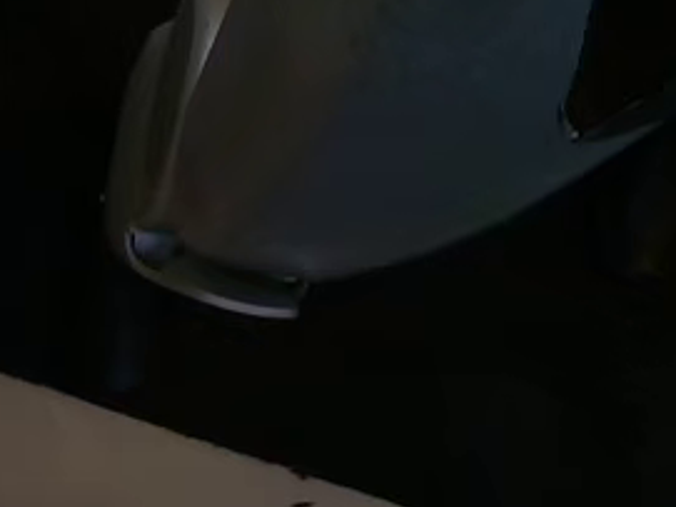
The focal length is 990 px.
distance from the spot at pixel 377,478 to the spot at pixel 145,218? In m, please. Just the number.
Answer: 0.368
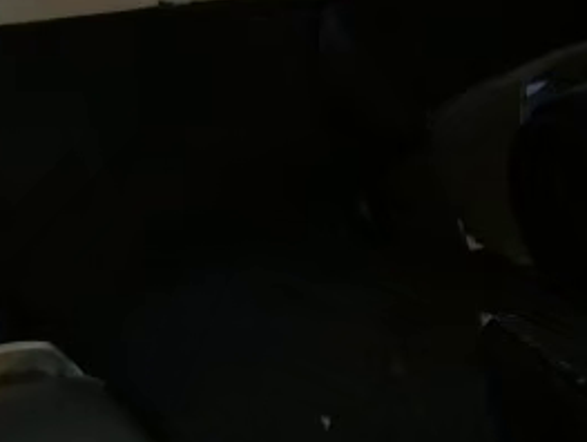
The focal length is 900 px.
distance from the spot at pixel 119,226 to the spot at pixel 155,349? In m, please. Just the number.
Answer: 0.095
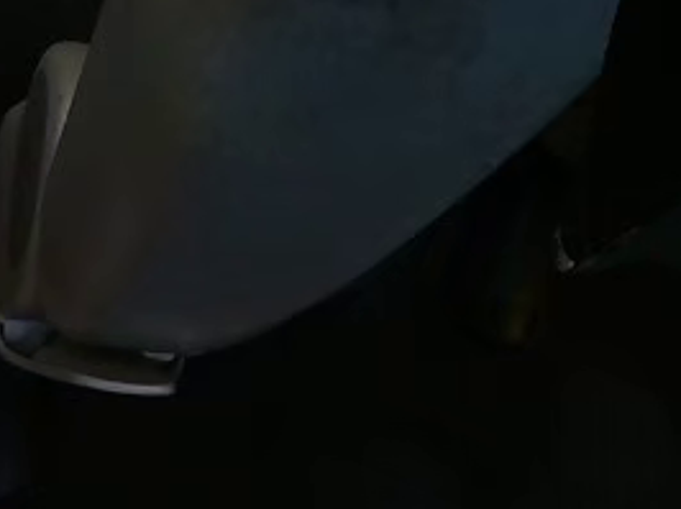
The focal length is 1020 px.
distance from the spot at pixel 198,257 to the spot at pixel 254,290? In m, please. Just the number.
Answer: 0.022
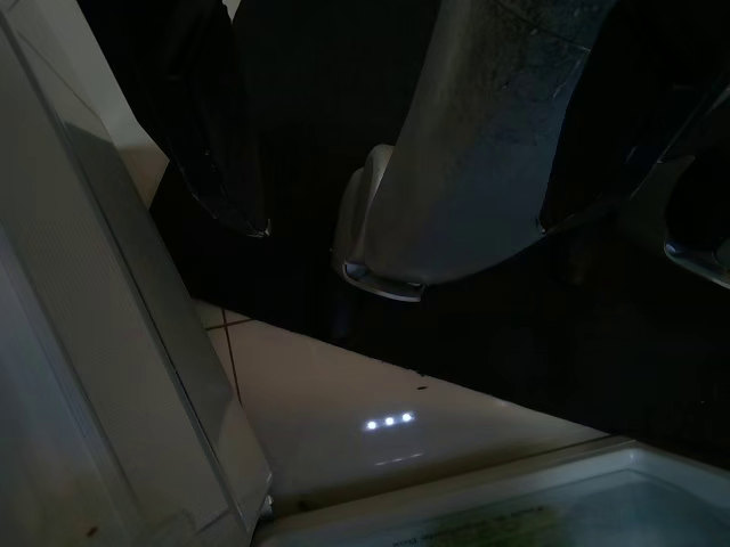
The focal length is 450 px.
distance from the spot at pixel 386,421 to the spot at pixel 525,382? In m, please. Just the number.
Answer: 0.201
